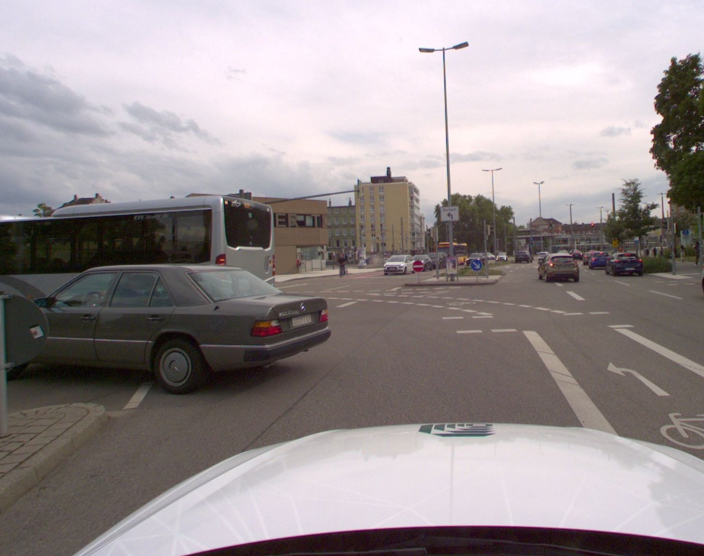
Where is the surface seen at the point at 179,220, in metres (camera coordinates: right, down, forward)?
(-5.40, -1.90, 16.24)

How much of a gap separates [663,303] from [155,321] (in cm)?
1202

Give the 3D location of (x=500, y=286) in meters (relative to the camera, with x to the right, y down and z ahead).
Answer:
(6.64, 0.39, 19.28)

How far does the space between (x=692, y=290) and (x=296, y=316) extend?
50.2 ft

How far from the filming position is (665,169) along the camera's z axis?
30.0 m

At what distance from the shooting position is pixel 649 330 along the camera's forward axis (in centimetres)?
764

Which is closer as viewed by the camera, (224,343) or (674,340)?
(224,343)

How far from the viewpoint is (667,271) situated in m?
25.3

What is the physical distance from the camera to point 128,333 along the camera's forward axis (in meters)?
5.98

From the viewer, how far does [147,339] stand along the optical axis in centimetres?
579

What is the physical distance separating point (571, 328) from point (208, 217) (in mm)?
11933

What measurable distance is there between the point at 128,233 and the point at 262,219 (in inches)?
212

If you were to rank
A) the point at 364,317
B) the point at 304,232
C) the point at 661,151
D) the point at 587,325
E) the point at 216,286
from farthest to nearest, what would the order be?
the point at 304,232 → the point at 661,151 → the point at 364,317 → the point at 587,325 → the point at 216,286

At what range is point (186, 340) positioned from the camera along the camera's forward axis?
18.5ft

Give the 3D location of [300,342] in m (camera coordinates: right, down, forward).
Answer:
(-0.54, 0.73, 5.55)

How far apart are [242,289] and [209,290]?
696 mm

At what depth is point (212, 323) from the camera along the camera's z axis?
545cm

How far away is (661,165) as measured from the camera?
31463 millimetres

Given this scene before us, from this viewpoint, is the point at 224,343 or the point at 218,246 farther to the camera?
the point at 218,246

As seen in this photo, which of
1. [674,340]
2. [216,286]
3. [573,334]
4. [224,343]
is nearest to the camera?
[224,343]

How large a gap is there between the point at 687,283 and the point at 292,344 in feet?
62.6

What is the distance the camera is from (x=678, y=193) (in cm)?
2659

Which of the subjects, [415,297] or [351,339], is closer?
[351,339]
